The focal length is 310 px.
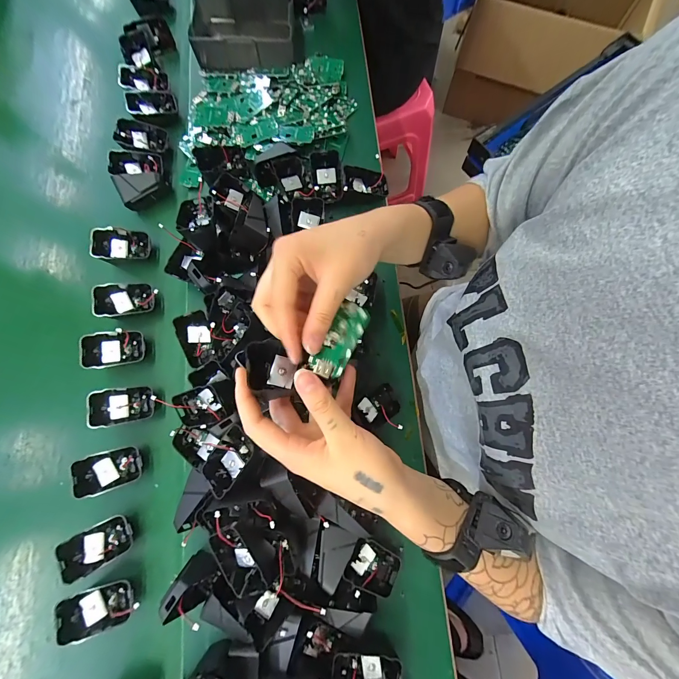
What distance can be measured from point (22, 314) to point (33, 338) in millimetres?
44

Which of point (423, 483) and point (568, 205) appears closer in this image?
point (568, 205)

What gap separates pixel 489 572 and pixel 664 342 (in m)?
0.23

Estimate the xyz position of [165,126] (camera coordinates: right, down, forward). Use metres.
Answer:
(-0.274, -0.336, 0.490)

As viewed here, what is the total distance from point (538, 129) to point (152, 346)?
0.50m

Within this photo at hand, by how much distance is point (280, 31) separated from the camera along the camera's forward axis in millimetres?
545

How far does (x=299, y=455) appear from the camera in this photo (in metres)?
0.23

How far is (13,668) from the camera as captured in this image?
0.35 m

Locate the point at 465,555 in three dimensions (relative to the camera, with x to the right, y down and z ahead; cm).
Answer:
(10.3, 17.6, 25.2)

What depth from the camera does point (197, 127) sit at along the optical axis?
48.3 cm

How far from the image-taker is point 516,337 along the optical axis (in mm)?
228

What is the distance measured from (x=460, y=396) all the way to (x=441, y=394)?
0.118ft

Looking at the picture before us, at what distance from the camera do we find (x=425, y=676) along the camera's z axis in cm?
33.9

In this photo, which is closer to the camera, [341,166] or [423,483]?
[423,483]

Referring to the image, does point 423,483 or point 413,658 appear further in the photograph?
point 413,658

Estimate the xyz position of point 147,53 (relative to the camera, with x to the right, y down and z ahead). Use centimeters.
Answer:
(-32.1, -47.7, 51.7)

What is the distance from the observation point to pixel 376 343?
420mm

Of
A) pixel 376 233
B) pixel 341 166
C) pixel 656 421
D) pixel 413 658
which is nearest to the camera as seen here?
pixel 656 421

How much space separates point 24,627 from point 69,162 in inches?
26.03

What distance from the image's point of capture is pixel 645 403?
15.5 cm

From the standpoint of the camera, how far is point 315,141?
48.0cm

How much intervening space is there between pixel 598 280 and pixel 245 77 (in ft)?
1.96

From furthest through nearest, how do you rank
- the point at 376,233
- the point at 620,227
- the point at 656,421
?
the point at 376,233 > the point at 620,227 > the point at 656,421
